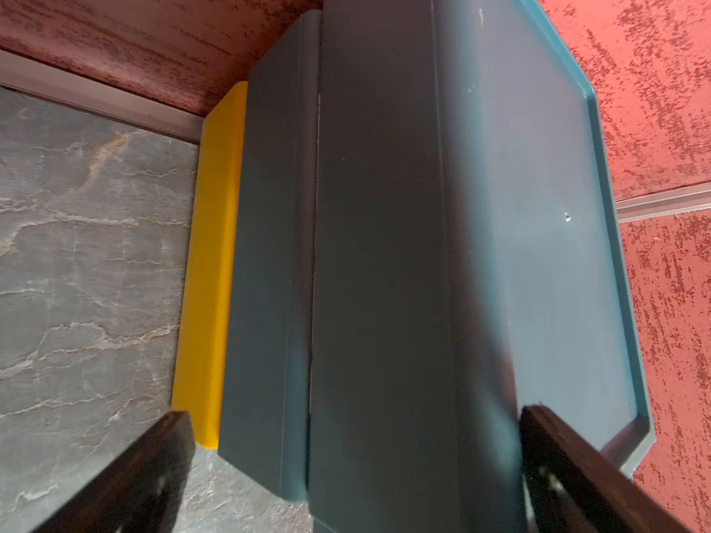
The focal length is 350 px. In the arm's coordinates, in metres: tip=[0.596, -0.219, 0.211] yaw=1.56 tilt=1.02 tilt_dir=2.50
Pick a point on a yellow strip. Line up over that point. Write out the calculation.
Yellow strip: at (200, 362)
Where the gripper would land: (148, 375)
Offset right in the image ~ 0.010 m
Offset up in the image ~ 0.009 m
Image right, in the arm's axes = (cos(yaw), sin(yaw)) = (cos(1.56), sin(1.56)) = (0.011, 1.000)
Image up, in the arm's axes = (-sin(yaw), cos(yaw)) = (-1.000, 0.011)
Move = offset right * image right + offset up * image up = 0.010 * (0.011, 1.000) + 0.009 * (-1.000, 0.011) = (-0.009, 0.010) m
New position = tip + move = (0.596, -0.219) + (-0.009, 0.010) = (0.587, -0.209) m
Length of the move = sqrt((-0.009)**2 + 0.010**2) = 0.013 m
Lined up already (within 0.02 m)? 0.013 < 0.02, so yes
